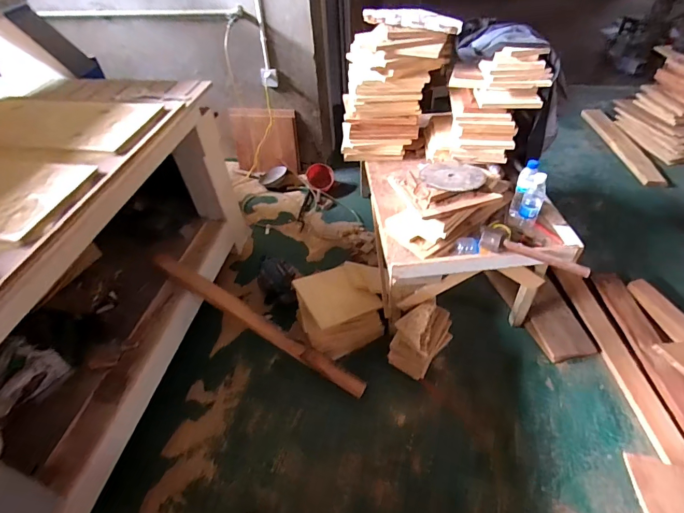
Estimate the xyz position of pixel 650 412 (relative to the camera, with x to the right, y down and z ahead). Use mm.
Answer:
(1064, 539, 1310)

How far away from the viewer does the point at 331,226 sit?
205.2 cm

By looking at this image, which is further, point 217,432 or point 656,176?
point 656,176

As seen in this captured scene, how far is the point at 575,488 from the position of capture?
1.20 meters

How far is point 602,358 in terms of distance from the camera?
1456 millimetres

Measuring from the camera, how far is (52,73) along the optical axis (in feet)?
6.63

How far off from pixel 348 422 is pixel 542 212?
1.02 meters

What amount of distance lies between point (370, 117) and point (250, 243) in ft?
2.89

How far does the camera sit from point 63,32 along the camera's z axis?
6.944 ft

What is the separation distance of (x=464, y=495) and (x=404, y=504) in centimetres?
19.1

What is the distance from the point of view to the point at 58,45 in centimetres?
162.7

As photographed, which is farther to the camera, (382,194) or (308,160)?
(308,160)

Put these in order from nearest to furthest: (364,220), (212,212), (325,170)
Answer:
(212,212), (364,220), (325,170)

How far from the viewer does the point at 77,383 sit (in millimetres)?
1178

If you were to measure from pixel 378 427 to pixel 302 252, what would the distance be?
918 mm

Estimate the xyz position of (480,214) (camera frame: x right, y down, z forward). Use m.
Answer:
(0.500, -0.152, 1.369)

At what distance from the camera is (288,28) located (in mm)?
1926

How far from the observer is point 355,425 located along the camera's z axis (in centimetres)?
136.8

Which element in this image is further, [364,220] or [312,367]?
[364,220]

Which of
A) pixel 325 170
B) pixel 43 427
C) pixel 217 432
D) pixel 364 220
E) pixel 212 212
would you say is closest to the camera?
pixel 43 427

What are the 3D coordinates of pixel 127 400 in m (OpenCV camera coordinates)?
(-0.702, 0.473, 1.243)

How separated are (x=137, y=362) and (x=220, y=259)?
581 millimetres

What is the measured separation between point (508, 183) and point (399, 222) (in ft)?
1.69
